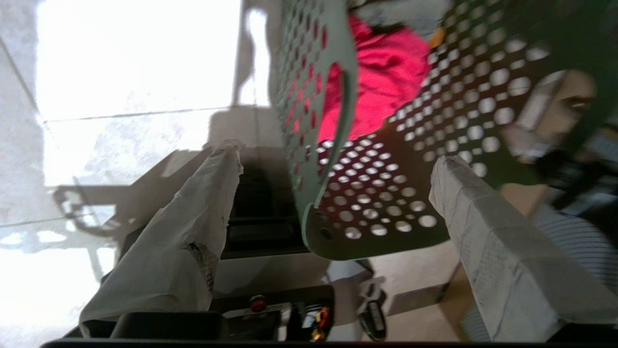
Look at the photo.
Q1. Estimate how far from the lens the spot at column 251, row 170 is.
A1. ~26.5 in

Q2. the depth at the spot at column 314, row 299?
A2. ~21.4 in

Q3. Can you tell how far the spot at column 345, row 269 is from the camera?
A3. ~20.0 in

